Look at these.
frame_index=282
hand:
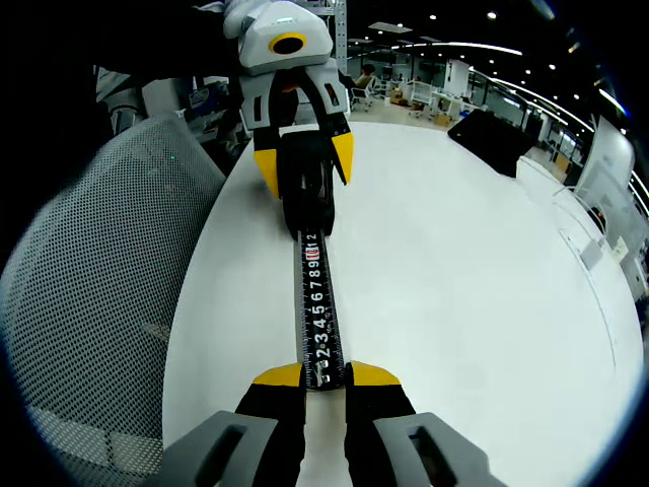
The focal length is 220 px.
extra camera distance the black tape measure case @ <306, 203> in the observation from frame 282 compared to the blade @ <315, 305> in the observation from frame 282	4 cm
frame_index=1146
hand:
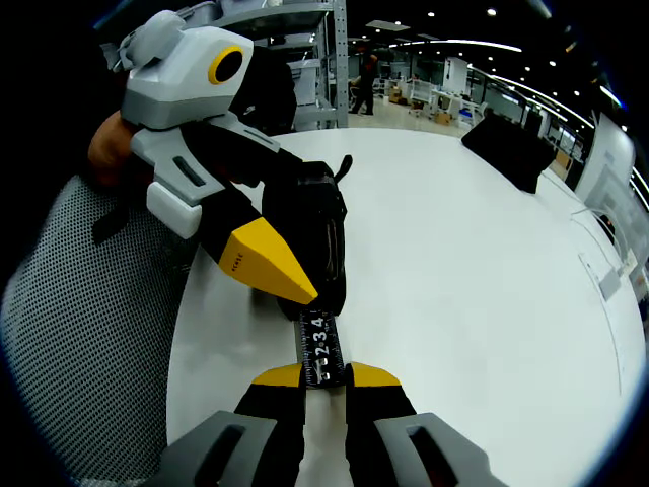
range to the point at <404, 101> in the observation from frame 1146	363 cm
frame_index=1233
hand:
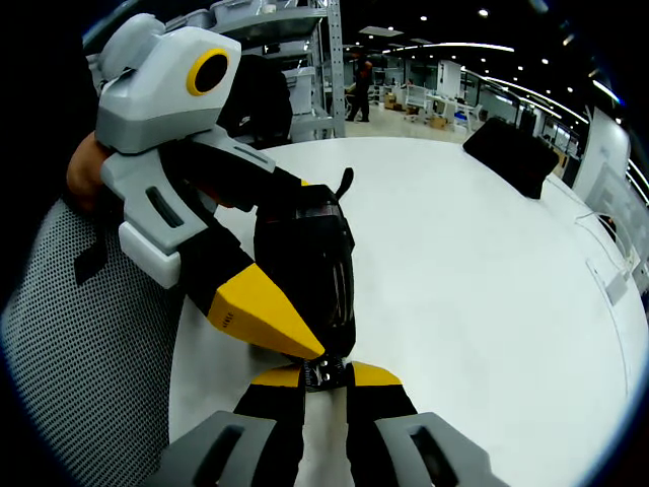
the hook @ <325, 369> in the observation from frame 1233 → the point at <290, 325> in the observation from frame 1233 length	5 cm
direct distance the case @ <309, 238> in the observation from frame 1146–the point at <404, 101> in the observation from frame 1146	519 cm
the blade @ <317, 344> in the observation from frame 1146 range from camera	11 cm
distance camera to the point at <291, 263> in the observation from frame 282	17 cm
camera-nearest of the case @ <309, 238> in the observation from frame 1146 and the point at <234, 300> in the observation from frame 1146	the case @ <309, 238> in the observation from frame 1146
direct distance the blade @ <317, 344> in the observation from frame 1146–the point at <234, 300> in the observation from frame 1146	8 cm
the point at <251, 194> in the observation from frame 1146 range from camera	28 cm
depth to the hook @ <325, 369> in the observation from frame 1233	11 cm
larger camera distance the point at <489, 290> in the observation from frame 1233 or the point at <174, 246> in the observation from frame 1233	the point at <489, 290> in the observation from frame 1233
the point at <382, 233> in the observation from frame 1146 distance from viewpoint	19 cm
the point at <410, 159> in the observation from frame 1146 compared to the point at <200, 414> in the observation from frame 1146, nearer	the point at <200, 414> in the observation from frame 1146
